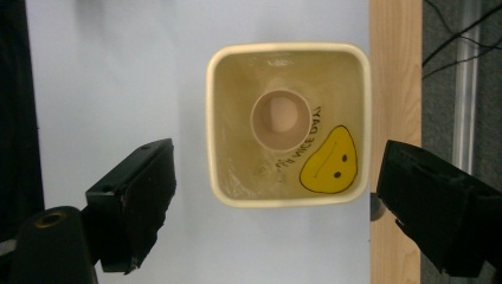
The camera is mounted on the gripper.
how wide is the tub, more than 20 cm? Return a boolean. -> False
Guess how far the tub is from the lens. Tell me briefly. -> About 27.4 cm from the camera.
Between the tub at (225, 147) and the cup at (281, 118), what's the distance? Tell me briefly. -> roughly 13.6 cm
